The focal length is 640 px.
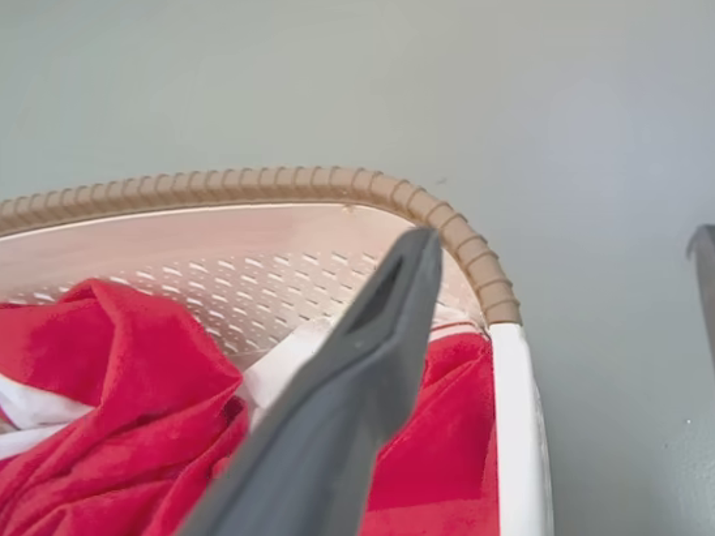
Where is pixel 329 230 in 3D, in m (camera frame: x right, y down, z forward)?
(-0.010, -0.015, 0.263)

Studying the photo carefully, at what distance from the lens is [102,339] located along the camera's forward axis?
314mm

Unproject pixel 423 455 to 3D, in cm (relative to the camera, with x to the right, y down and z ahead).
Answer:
(2.8, 7.7, 27.3)

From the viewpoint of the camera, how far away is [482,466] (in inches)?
10.57

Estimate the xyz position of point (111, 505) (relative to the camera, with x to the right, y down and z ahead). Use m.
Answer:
(-0.092, 0.092, 0.295)

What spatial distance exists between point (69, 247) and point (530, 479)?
222mm

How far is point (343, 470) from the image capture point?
7.8 centimetres

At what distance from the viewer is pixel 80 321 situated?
31.1 centimetres

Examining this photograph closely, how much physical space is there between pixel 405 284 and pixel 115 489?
24.4cm

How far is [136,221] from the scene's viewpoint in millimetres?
286

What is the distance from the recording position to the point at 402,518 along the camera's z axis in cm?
26.9

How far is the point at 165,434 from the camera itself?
0.301 meters

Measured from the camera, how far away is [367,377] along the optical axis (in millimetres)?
86

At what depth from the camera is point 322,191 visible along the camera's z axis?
0.242 metres
